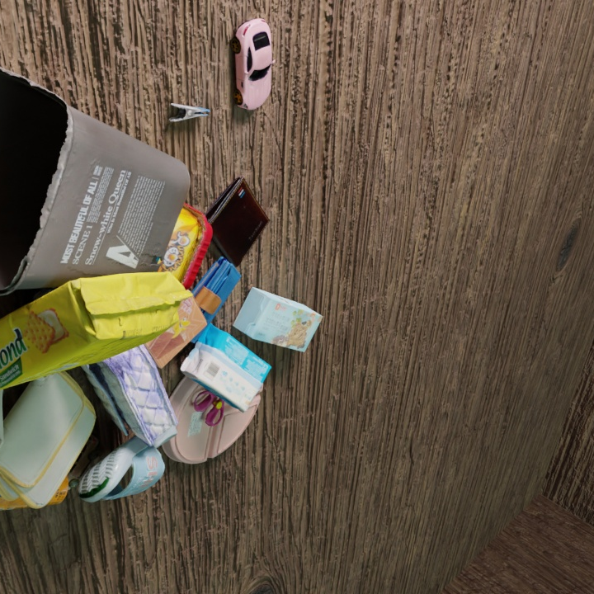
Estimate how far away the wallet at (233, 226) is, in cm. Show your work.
Opposite edges: (255, 196), (216, 247)
Actual size ≈ 9.7 cm
Size in the image = √((255 − 216)² + (247 − 196)²) = 64 px
Focal length ≈ 760 px
Distance from the camera = focal length × actual size / size in the image = 760 × 9.7 / 64 = 115.2 cm
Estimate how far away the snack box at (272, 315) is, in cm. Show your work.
Opposite edges: (241, 307), (315, 333)
Actual size ≈ 13.4 cm
Size in the image = √((315 − 241)² + (333 − 307)²) = 78 px
Distance from the camera = focal length × actual size / size in the image = 760 × 13.4 / 78 = 130.6 cm
